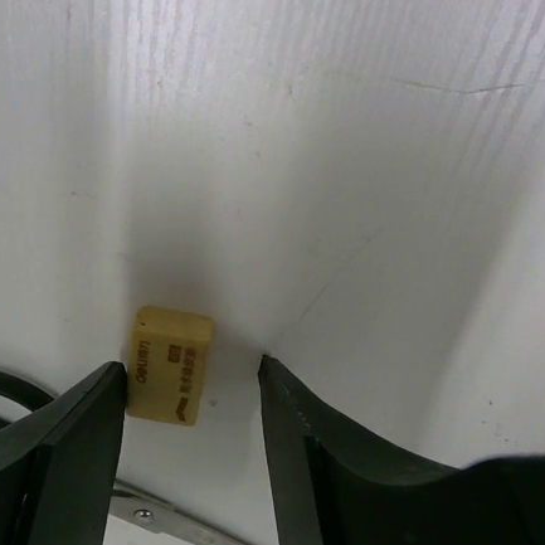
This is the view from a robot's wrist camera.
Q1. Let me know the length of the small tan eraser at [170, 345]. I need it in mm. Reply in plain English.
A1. Tip to tip, the small tan eraser at [170, 345] measures about 33 millimeters.

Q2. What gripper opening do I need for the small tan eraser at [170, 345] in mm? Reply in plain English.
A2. Edge to edge, the small tan eraser at [170, 345] spans 21 millimeters.

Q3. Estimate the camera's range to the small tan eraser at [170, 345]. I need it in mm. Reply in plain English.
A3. The photo places the small tan eraser at [170, 345] at a depth of 134 millimeters.

